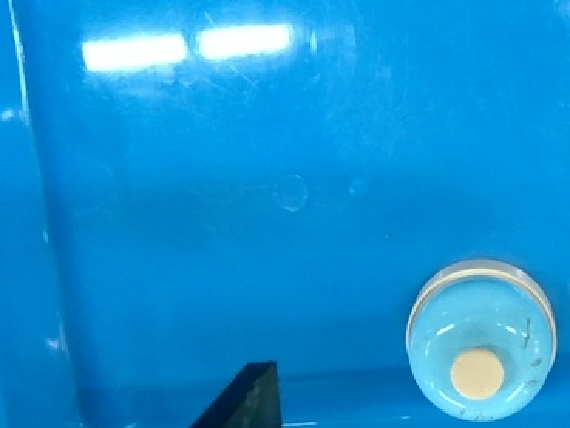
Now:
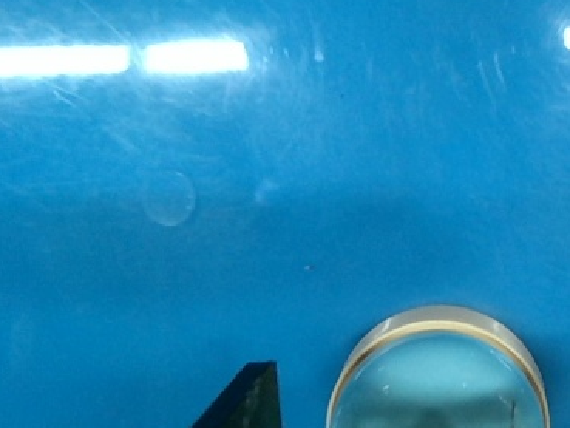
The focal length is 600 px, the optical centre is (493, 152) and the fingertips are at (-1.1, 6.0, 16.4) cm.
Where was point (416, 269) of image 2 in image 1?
[461, 234]
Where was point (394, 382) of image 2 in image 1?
[450, 309]
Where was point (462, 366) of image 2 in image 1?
[494, 298]
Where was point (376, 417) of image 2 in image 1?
[439, 331]
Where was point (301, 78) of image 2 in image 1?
[375, 106]
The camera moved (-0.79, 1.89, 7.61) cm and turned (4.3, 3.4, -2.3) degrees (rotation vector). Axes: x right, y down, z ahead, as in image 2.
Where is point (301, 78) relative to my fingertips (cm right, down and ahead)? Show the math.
Match in image 1: (375, 106)
Lens distortion: small
Corrected for the turn = (375, 106) rotated by (-4.3, -3.4, 2.3) degrees = (339, 145)
Disparity in y = 145 − 78 = 67 px
Pixels from centre = 145 − 152 = -7 px
Depth = (focal length × move down − pixels from centre × move ahead) ÷ disparity = (600 × 1.89 − (-7) × 7.61) ÷ 67 = (1134 − (-53.27)) ÷ 67 = 1187.27 ÷ 67 = 17.7 cm
Right of the camera = (x − centre x) × depth ÷ focal length = (301 − 493) × 17.7 ÷ 600 = -5.7 cm
Down from the camera = (y − centre y) × depth ÷ focal length = (78 − 152) × 17.7 ÷ 600 = -2.2 cm
From the fingertips = (right, down, depth) − fingertips = (-5.7, -2.2, 17.7) − (-1.1, 6.0, 16.4) = (-4.6, -8.2, 1.3) cm
Between the fingers? no
